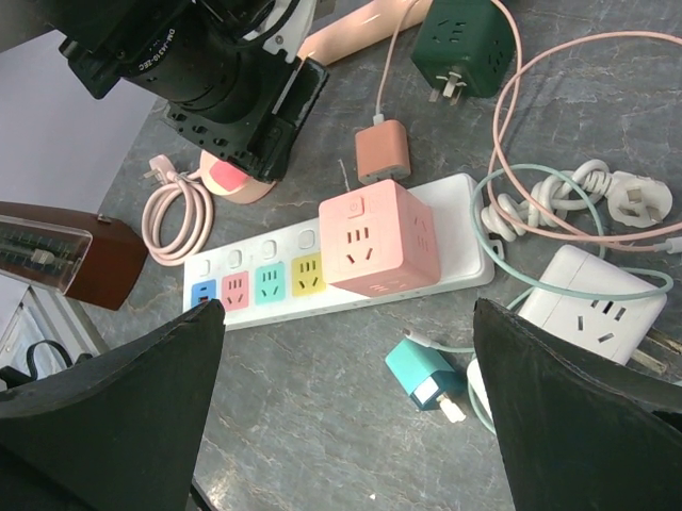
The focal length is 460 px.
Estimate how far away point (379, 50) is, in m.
0.437
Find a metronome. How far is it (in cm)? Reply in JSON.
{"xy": [69, 250], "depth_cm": 50.6}
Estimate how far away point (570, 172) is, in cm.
29.7
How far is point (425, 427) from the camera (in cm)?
33.4
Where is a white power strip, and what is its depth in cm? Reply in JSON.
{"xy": [261, 272], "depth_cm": 41.2}
